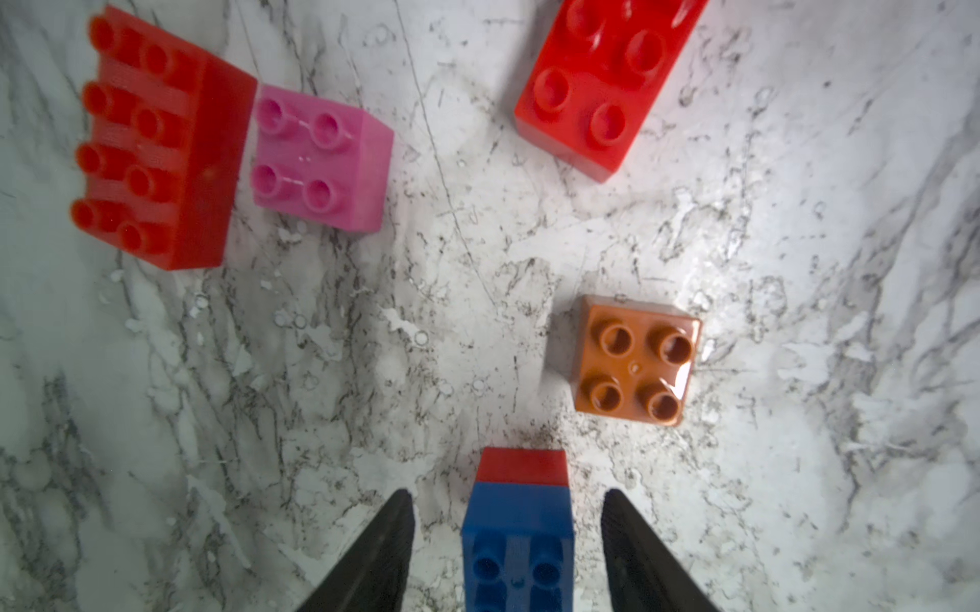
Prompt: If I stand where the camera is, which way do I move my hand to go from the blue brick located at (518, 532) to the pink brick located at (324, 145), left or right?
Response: left

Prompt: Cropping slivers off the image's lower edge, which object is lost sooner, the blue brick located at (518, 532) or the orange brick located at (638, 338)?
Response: the blue brick

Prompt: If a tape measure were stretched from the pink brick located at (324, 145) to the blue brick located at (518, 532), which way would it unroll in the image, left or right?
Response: right

